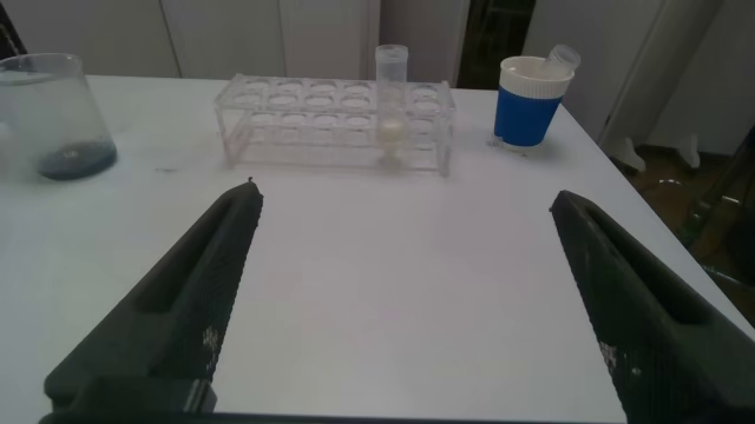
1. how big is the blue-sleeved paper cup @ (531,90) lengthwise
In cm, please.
About 10.3cm.
